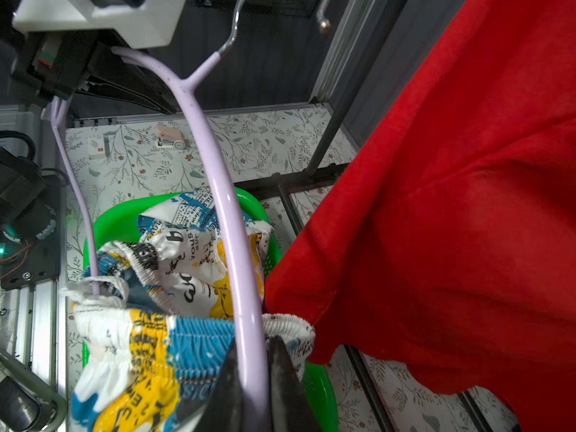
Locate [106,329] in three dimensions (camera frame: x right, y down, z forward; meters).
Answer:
(-0.079, 0.046, 0.097)

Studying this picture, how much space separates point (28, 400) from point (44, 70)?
0.329 metres

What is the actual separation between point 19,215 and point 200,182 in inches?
11.51

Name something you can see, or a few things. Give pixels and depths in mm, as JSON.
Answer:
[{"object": "beige-pink clothespin", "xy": [169, 138], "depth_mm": 504}]

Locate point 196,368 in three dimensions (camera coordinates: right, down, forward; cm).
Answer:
(-3.5, 5.4, 8.8)

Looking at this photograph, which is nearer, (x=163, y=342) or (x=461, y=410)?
(x=163, y=342)

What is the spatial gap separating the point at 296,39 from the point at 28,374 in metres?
0.817

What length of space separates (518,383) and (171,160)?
662 millimetres

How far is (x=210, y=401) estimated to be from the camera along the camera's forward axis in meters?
0.063

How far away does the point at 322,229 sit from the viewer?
214 millimetres

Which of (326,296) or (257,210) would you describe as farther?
(257,210)

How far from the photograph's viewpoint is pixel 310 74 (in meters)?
0.764

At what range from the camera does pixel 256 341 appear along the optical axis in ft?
0.230

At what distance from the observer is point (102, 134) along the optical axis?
479 millimetres

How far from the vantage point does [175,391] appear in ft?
0.289

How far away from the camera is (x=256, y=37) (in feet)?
1.958

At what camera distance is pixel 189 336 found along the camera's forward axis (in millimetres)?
91

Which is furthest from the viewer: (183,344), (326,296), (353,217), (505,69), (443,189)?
(326,296)
